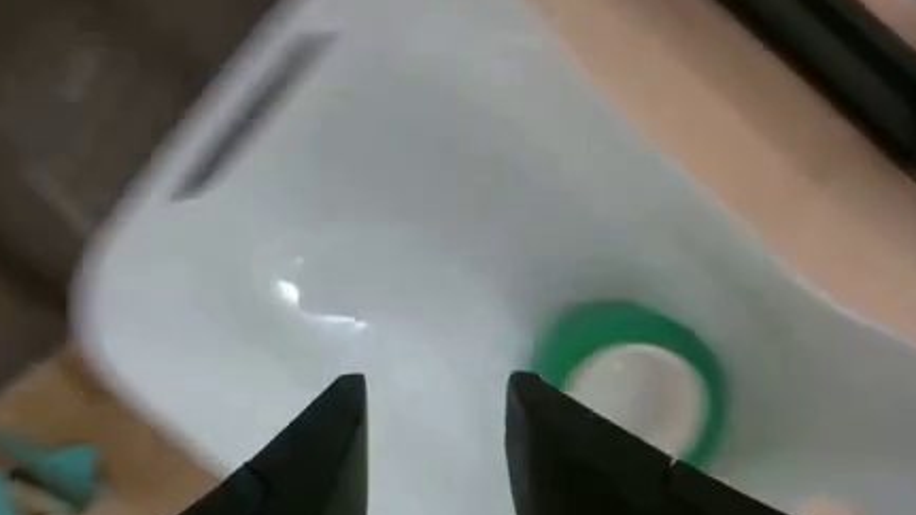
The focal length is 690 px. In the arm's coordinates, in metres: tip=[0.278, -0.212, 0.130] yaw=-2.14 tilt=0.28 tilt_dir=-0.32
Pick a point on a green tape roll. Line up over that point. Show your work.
Green tape roll: pixel (604, 326)
Where the gripper would land: (443, 318)
Offset right in the image ≈ 0.057 m
Offset up in the image ≈ -0.003 m
Image right, in the arm's axes = (cos(yaw), sin(yaw)) = (cos(-2.14), sin(-2.14)) = (-0.539, -0.842)
Image up, in the arm's axes = (-sin(yaw), cos(yaw)) = (0.842, -0.539)
Move = offset right × image right + offset up × image up = 0.057 × (-0.539, -0.842) + (-0.003) × (0.842, -0.539) = (-0.033, -0.046) m
Target = tip + move = (0.278, -0.212) + (-0.033, -0.046) = (0.245, -0.258) m
Length of the move = √((-0.033)² + (-0.046)²) = 0.057 m
Lined up before the move (within 0.02 m)? 0.057 ≥ 0.02, so no
